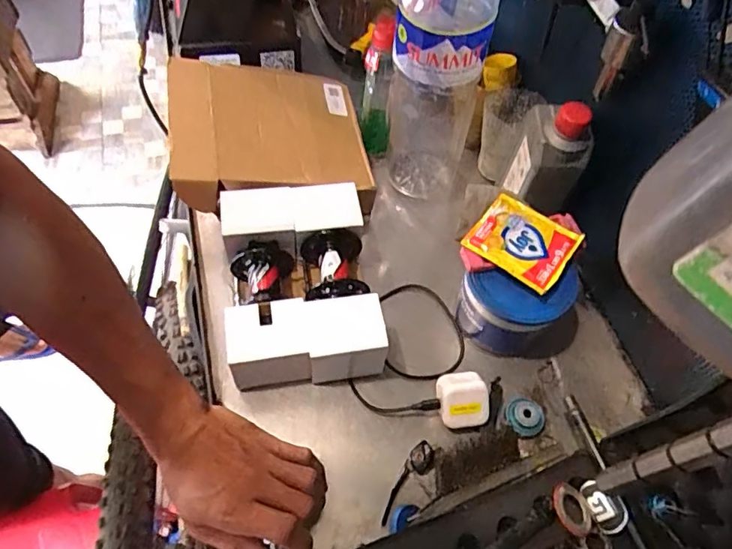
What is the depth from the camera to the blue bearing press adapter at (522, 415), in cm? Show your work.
Edge pixels: (504, 417), (545, 417)
Real span parallel to the image plane ≈ 4.0 cm
Span in the image = 545 - 504 = 41 px
Focal length ≈ 530 px
Depth = focal length * real span / span in the image = 530 * 4.0 / 41 = 51.7 cm
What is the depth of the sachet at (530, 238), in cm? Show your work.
Edge pixels: (479, 218), (566, 266)
Real span parallel to the image plane ≈ 9.7 cm
Span in the image = sqrt((566 - 479)^2 + (266 - 218)^2) = 99 px
Depth = focal length * real span / span in the image = 530 * 9.7 / 99 = 51.9 cm
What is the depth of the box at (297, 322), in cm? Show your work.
Edge pixels: (313, 185), (313, 383)
Real span parallel to the image plane ≈ 20.5 cm
Span in the image = 383 - 185 = 198 px
Depth = focal length * real span / span in the image = 530 * 20.5 / 198 = 54.9 cm
